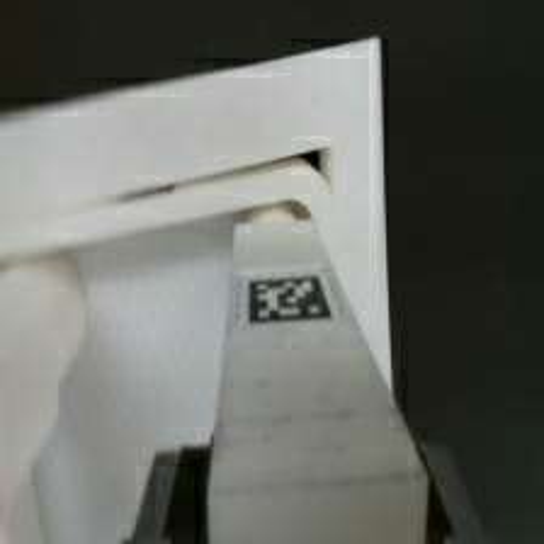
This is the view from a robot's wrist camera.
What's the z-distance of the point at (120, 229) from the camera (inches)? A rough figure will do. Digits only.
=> 6
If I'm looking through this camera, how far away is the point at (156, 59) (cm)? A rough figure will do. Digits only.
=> 17
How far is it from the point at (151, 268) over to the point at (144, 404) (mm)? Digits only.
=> 39
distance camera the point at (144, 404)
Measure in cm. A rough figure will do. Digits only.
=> 19
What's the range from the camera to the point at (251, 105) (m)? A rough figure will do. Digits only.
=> 0.14
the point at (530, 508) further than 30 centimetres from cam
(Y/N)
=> N
